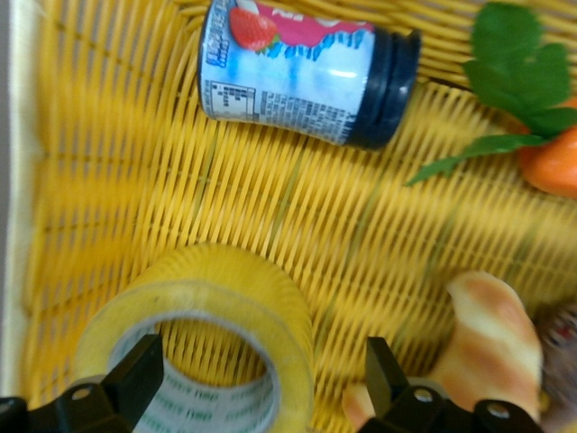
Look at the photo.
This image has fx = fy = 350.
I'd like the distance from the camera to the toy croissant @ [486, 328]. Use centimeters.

17.2 centimeters.

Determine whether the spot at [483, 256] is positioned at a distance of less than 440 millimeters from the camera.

Yes.

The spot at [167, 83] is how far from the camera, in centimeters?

17.1 centimeters.

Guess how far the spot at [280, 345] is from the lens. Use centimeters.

15.2 centimeters.

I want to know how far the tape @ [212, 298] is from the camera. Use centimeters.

15.2 centimeters.

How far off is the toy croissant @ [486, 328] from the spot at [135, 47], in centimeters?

20.9 centimeters.

